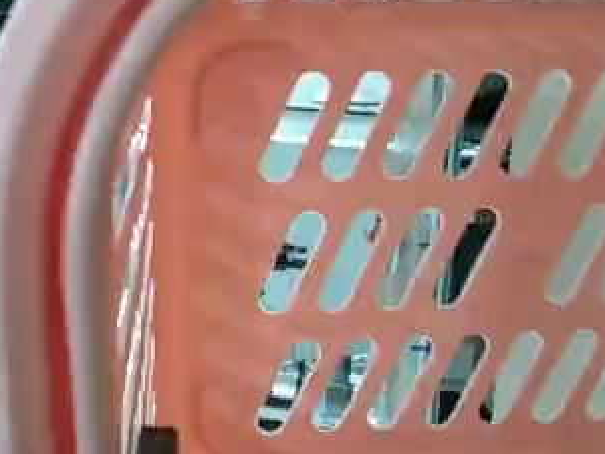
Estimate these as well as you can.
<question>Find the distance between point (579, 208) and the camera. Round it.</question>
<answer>0.24 meters.</answer>
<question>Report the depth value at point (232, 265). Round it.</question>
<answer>0.24 meters.</answer>
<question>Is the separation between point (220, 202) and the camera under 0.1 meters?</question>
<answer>No.</answer>
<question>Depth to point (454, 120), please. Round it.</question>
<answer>0.24 meters.</answer>
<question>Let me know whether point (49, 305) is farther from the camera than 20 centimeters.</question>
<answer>No.</answer>
